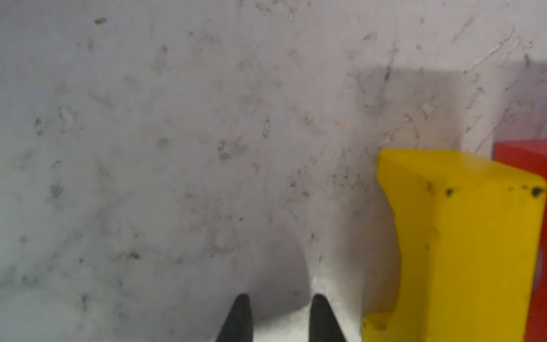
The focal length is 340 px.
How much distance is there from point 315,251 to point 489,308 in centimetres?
4.4

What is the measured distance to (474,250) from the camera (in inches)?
3.04

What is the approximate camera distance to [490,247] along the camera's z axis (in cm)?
7.8

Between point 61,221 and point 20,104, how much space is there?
2.8cm

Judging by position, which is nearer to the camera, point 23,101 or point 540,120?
point 23,101

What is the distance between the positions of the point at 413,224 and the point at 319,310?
3.1cm

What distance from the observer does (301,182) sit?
97 mm

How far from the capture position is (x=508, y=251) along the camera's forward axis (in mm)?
79

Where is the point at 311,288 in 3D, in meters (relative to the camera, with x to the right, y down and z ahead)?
(0.011, 0.032, 0.107)

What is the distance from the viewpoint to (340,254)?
105 millimetres

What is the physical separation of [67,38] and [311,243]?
80mm

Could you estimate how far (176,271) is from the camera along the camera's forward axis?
3.86 inches

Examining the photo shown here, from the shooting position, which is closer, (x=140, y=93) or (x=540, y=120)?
(x=140, y=93)

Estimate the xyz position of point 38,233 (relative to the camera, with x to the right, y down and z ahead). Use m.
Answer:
(-0.058, 0.014, 0.089)

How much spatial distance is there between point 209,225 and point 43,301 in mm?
44

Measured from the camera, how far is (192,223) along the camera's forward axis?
95mm

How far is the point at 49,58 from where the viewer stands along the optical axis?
3.10 inches

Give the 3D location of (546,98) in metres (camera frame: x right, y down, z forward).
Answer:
(0.086, -0.021, 0.104)

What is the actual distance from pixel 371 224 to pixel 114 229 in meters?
0.071

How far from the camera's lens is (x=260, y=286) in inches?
4.08
